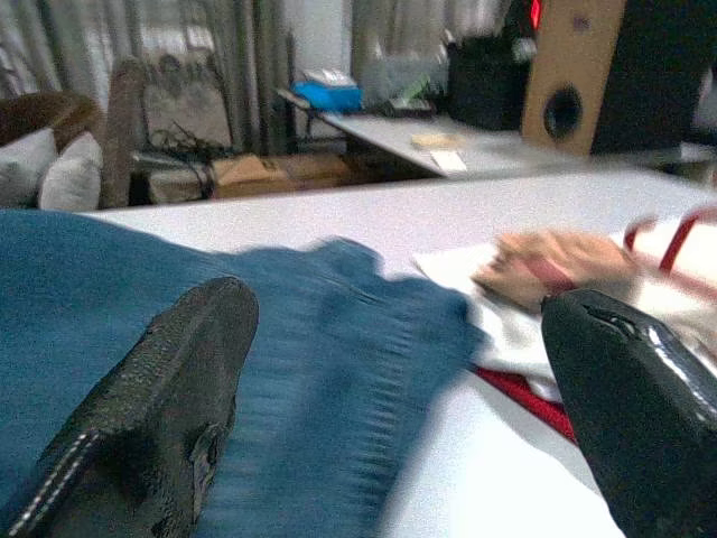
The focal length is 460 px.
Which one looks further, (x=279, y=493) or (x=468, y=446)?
(x=468, y=446)

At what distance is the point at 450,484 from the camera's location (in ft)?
0.795

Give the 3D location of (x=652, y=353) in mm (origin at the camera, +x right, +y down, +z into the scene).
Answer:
(43, 12, 68)

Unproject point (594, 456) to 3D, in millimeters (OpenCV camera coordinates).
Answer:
(41, 32, 81)

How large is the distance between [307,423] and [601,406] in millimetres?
133

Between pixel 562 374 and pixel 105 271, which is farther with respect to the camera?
pixel 105 271

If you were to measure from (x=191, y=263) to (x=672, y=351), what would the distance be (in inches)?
9.89

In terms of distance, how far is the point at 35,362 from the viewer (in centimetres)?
15.7

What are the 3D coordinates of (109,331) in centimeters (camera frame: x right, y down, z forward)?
(-10.7, 2.4, 18.9)

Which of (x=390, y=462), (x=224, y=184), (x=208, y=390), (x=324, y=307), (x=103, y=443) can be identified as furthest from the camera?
(x=224, y=184)

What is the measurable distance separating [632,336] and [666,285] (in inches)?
11.31

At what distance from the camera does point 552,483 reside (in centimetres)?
24.5

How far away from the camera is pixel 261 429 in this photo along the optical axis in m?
0.177

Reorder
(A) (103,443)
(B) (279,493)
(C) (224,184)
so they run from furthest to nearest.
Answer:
(C) (224,184)
(B) (279,493)
(A) (103,443)

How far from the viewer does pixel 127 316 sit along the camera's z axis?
8.01 inches

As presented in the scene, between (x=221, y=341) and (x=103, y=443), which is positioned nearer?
(x=103, y=443)

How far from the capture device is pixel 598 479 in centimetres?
8.0

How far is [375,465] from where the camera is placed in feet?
0.651

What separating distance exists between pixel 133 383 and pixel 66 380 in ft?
0.402

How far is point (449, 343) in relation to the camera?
268 mm

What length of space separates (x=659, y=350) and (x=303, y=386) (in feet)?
0.524

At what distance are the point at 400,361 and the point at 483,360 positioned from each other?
4.07 inches

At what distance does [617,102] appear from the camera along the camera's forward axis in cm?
93.5
